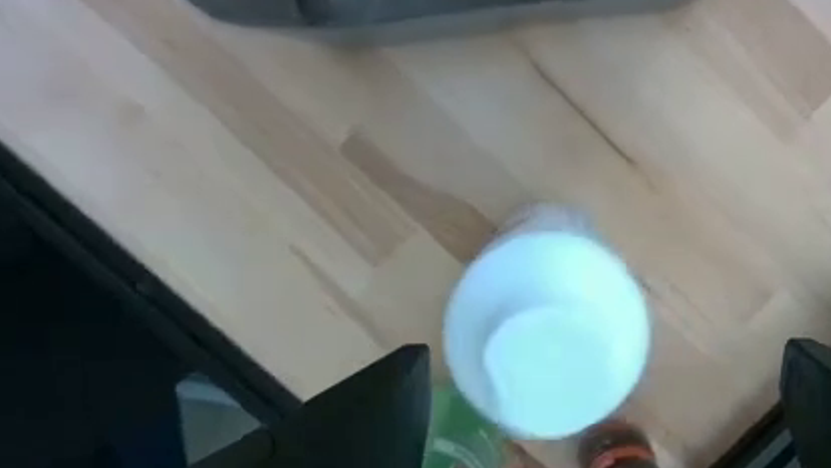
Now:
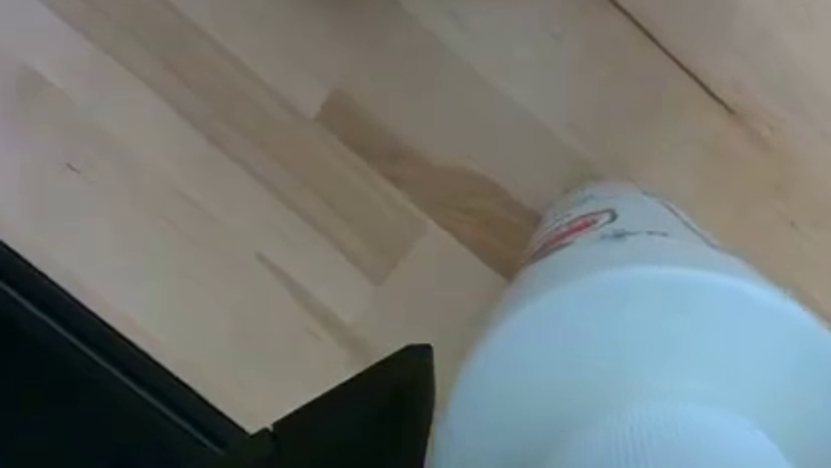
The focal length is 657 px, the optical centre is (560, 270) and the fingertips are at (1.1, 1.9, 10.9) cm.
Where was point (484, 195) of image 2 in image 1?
[457, 210]
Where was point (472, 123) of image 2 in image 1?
[451, 160]
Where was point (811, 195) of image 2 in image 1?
[683, 221]
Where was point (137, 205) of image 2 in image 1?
[200, 200]
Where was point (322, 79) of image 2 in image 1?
[346, 122]
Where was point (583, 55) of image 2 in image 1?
[531, 118]
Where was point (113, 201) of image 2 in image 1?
[182, 195]
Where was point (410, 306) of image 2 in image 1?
[398, 284]
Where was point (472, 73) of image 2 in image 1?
[454, 125]
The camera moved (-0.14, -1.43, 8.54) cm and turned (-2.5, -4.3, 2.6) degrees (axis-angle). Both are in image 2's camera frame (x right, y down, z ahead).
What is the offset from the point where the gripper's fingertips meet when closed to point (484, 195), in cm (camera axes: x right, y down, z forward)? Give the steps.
In image 1: (457, 210)
Lens distortion: small
Corrected for the turn = (457, 210) rotated by (2.5, 4.3, -2.6) degrees = (503, 185)
Shift in x = 503 - 484 = 19 px
Pixels from centre = 503 - 560 = -57 px
Depth = (focal length · move right - pixels from centre · move ahead) / shift = (657 · (-0.14) - (-57) · 8.54) / 19 = (-91.98 - (-486.78)) / 19 = 394.8 / 19 = 20.8 cm
Right of the camera = (x - centre x) · depth / focal length = (484 - 560) · 20.8 / 657 = -2.4 cm
Down from the camera = (y - centre y) · depth / focal length = (195 - 270) · 20.8 / 657 = -2.4 cm
From the fingertips = (right, down, depth) - fingertips = (-2.4, -2.4, 20.8) - (1.1, 1.9, 10.9) = (-3.5, -4.3, 9.9) cm
Between the fingers? no
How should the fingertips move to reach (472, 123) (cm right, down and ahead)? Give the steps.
In image 1: (451, 160)
Lens distortion: small
Corrected for the turn = (451, 160) rotated by (2.5, 4.3, -2.6) degrees = (495, 135)
Shift in x = 495 - 472 = 23 px
Pixels from centre = 495 - 560 = -65 px
Depth = (focal length · move right - pixels from centre · move ahead) / shift = (657 · (-0.14) - (-65) · 8.54) / 23 = (-91.98 - (-555.1)) / 23 = 463.12 / 23 = 20.1 cm
Right of the camera = (x - centre x) · depth / focal length = (472 - 560) · 20.1 / 657 = -2.7 cm
Down from the camera = (y - centre y) · depth / focal length = (123 - 270) · 20.1 / 657 = -4.5 cm
From the fingertips = (right, down, depth) - fingertips = (-2.7, -4.5, 20.1) - (1.1, 1.9, 10.9) = (-3.8, -6.4, 9.2) cm
Between the fingers? no
